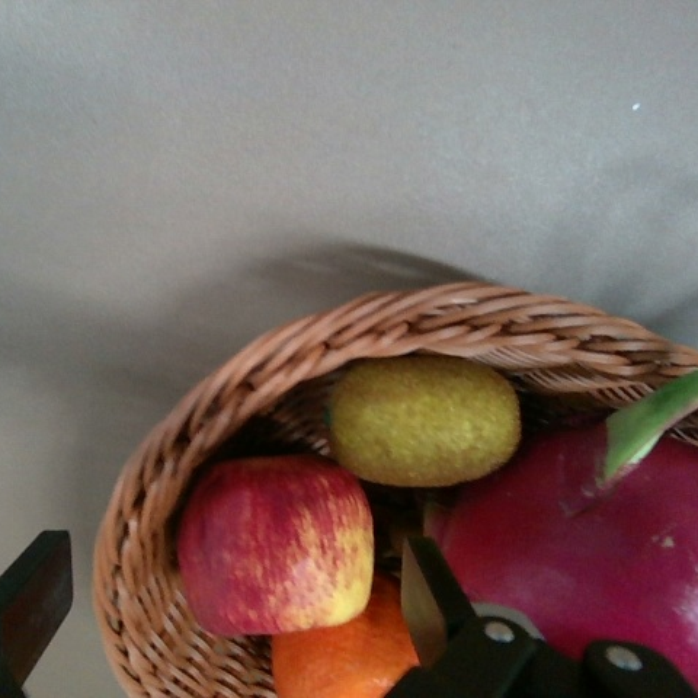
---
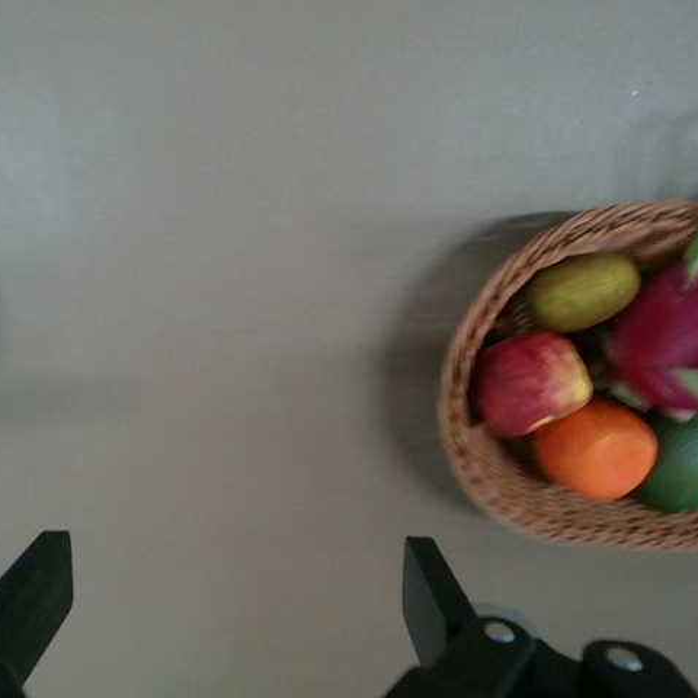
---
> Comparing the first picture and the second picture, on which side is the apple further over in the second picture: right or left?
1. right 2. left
1. right
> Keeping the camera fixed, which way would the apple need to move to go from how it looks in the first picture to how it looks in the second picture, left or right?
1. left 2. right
2. right
